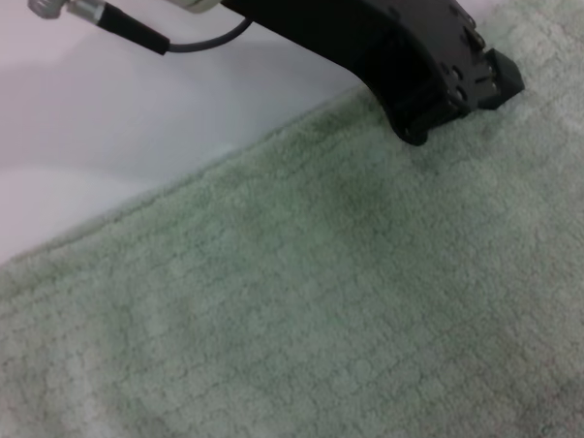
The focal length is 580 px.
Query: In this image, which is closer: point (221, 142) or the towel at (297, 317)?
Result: the towel at (297, 317)
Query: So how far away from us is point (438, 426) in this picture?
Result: around 20.2 centimetres
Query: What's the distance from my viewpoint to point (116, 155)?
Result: around 26.2 centimetres
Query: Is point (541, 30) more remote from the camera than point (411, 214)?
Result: yes
